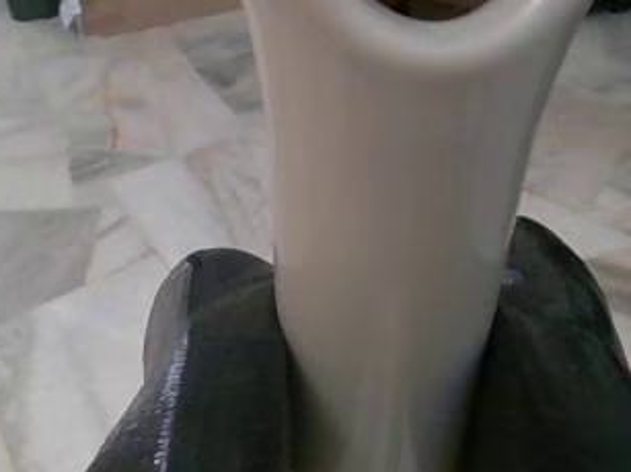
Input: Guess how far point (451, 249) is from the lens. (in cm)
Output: Roughly 7 cm
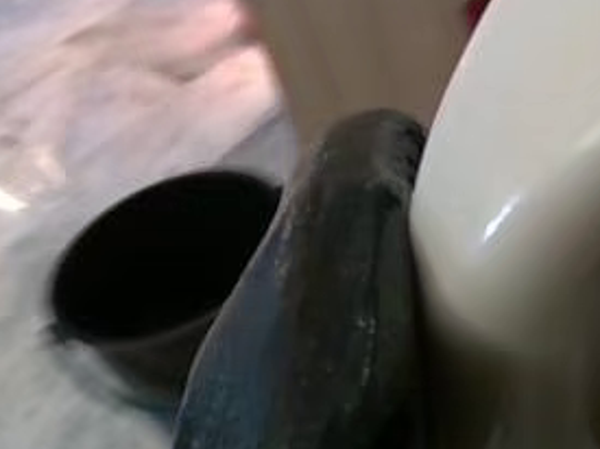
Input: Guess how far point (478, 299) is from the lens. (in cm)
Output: Roughly 6 cm
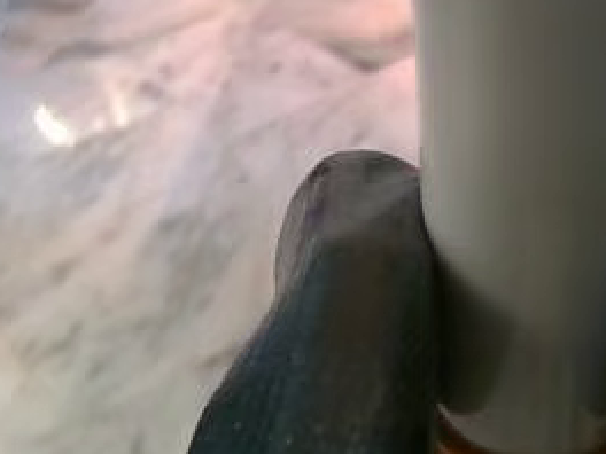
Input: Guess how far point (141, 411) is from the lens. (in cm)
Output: Roughly 119 cm
